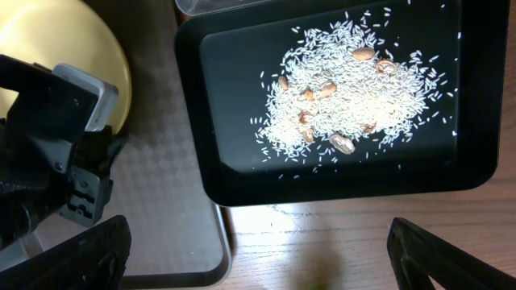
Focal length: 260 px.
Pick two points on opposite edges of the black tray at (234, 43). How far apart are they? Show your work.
True span ≈ 27.8 cm
Edge pixels: (188, 107), (502, 87)
Apparent span = √((502 - 188)² + (107 - 87)²) = 315 px
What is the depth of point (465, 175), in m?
0.249
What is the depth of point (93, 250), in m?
0.075
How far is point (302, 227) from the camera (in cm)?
31.4
